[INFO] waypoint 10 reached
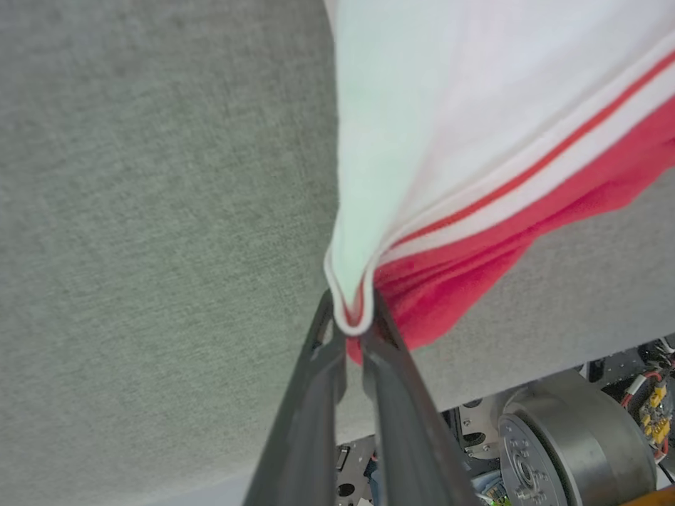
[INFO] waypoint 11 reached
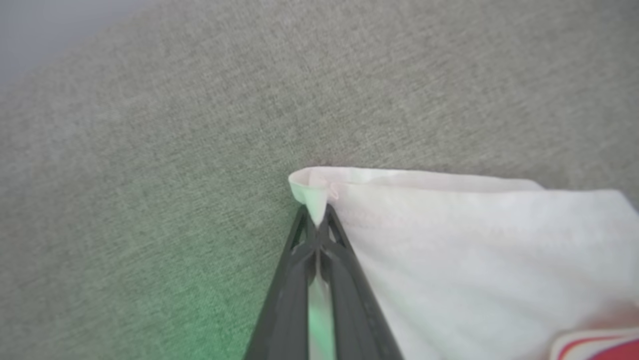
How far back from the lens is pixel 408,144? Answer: 10.0 cm.
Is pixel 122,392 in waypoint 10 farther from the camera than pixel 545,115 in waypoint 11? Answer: Yes.
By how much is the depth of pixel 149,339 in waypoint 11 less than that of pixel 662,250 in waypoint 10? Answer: 5.2 cm.
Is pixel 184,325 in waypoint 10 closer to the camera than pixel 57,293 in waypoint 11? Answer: No.
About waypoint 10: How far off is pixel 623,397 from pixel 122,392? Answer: 57.4 cm.
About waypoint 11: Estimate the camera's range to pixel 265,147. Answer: 9.6 cm.
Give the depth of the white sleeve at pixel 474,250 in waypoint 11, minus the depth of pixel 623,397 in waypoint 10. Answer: -34.8 cm.
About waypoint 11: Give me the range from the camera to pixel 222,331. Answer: 9.4 cm.
